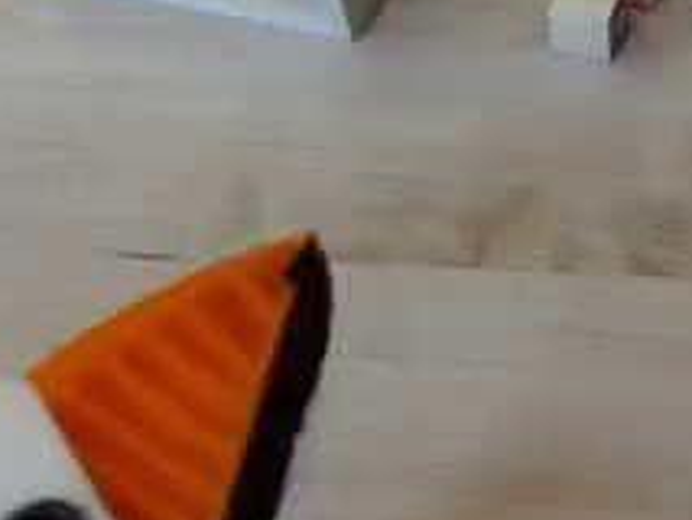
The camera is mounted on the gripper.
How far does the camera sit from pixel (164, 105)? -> approximately 60.1 cm
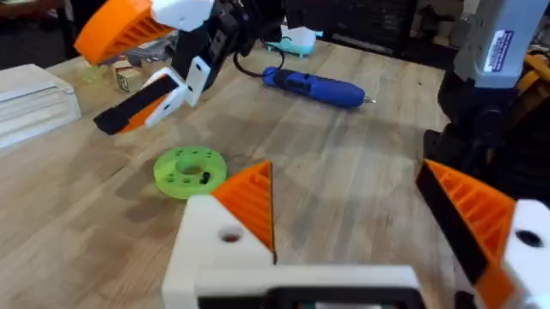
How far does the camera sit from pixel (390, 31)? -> approximately 162.7 cm
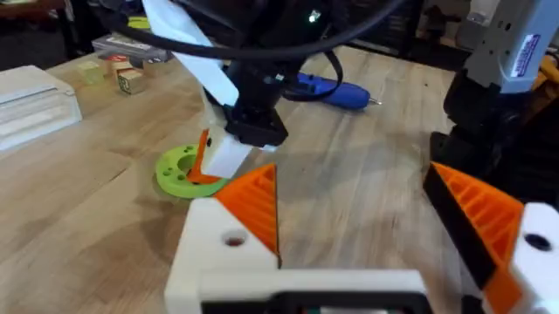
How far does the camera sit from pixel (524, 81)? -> approximately 37.0 cm
